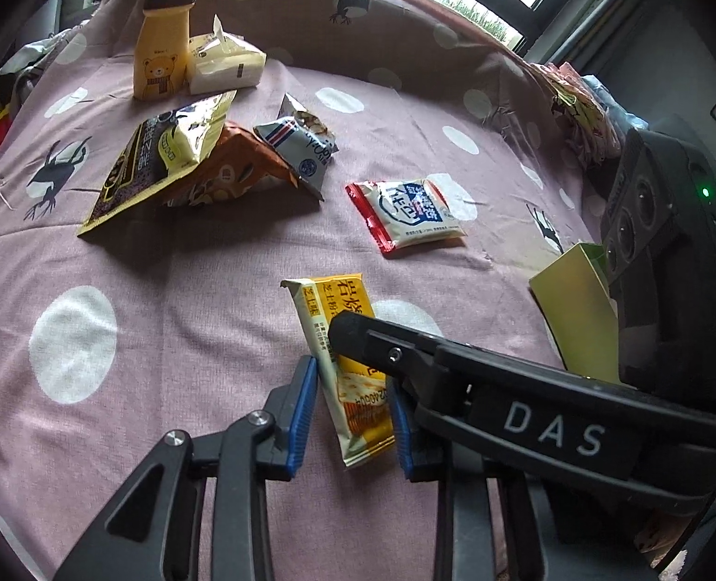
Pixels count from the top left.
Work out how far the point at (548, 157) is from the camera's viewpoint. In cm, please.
58
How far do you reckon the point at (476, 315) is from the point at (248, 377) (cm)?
17
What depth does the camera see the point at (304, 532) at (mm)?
100
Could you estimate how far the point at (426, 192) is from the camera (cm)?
25
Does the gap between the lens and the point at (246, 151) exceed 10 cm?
yep
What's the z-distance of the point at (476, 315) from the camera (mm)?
216
